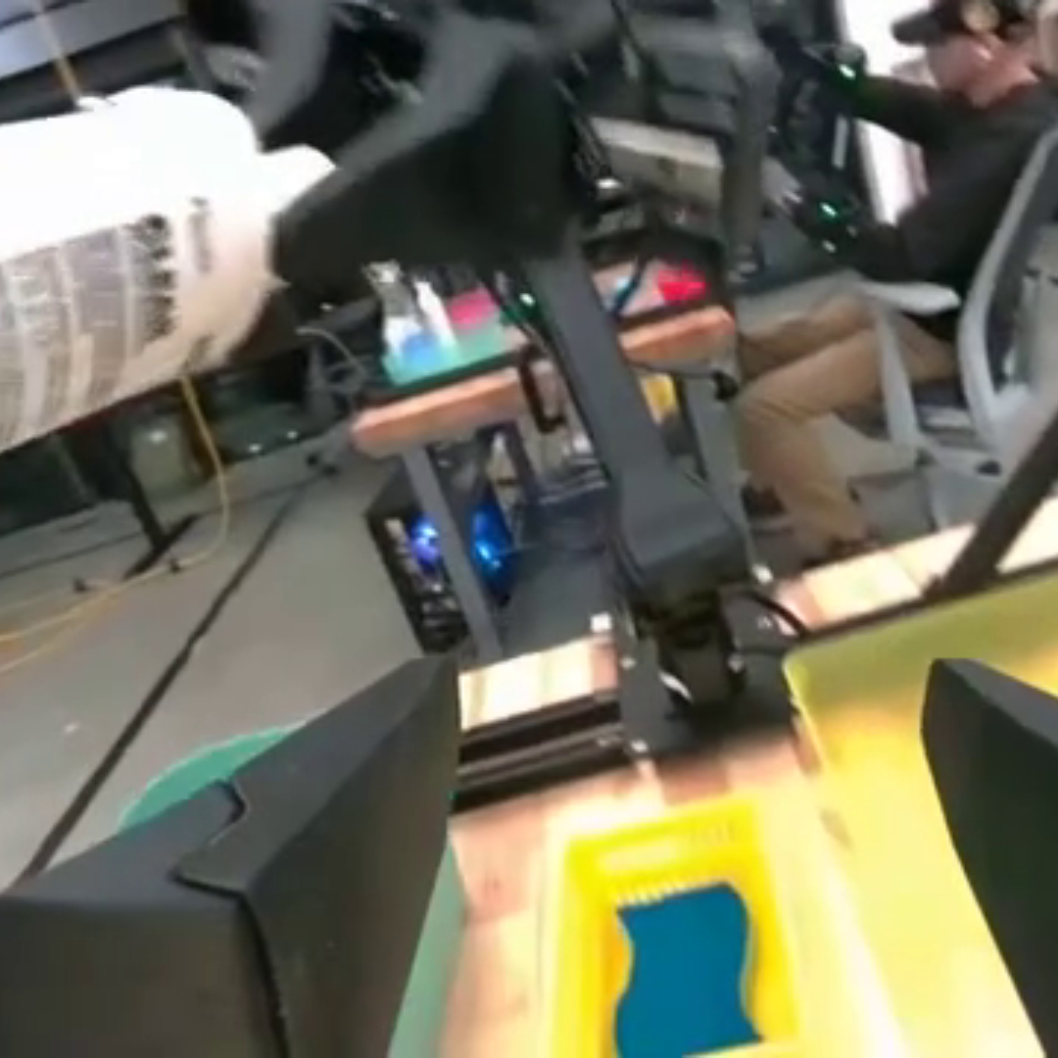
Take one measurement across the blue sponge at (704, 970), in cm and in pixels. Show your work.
Real size ≈ 5.8 cm
Opposite edges: (631, 976), (748, 967)
Size in pixels = √((748 − 631)² + (976 − 967)²) = 117 px
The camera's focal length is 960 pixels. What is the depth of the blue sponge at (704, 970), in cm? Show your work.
Depth = focal length × real size ÷ size in pixels = 960 × 5.8 ÷ 117 = 47.6 cm
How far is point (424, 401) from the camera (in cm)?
190.6
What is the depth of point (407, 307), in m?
2.133
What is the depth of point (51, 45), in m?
4.179
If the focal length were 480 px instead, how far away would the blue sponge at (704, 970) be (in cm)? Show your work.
Depth = focal length × real size ÷ size in pixels = 480 × 5.8 ÷ 117 = 23.8 cm
